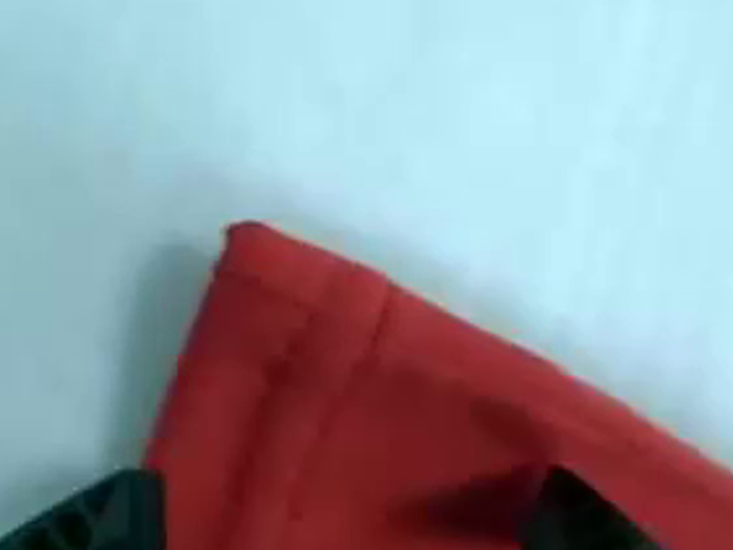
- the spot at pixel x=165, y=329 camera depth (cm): 14
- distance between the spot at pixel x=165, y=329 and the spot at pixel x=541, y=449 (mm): 45
